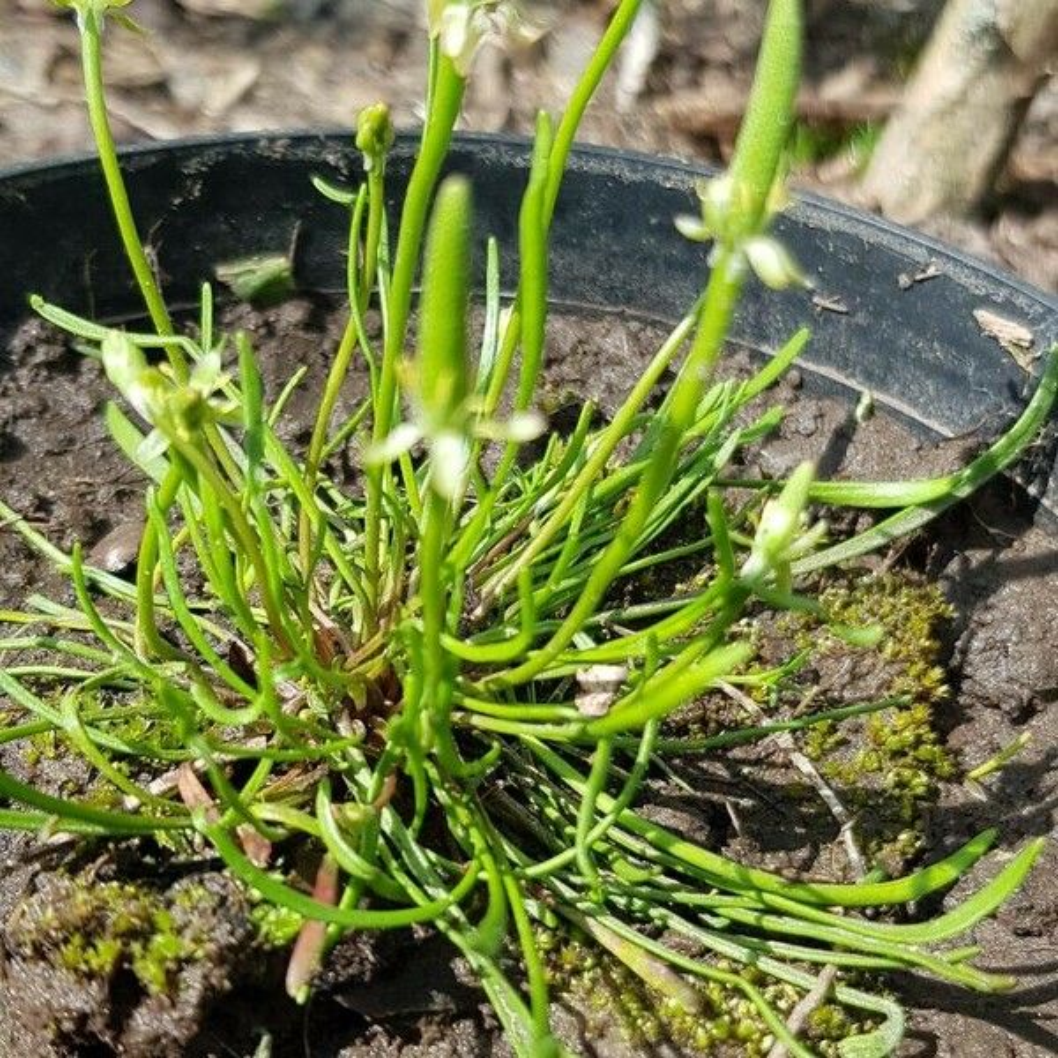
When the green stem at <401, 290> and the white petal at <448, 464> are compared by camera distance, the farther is the green stem.
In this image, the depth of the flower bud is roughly 24.5 centimeters.
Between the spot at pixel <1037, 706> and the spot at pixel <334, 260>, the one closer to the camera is the spot at pixel <1037, 706>.
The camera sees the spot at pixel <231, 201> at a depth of 35.2 centimeters.
